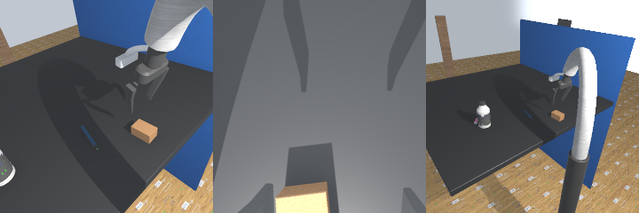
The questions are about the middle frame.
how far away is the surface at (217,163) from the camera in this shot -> The surface at (217,163) sits about 0.206 metres away.
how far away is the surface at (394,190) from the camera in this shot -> The surface at (394,190) sits about 0.192 metres away.
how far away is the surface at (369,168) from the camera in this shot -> The surface at (369,168) sits about 0.196 metres away.
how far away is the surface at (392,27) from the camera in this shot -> The surface at (392,27) sits about 0.214 metres away.
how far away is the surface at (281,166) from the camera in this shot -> The surface at (281,166) sits about 0.202 metres away.
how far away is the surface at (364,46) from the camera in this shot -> The surface at (364,46) sits about 0.213 metres away.
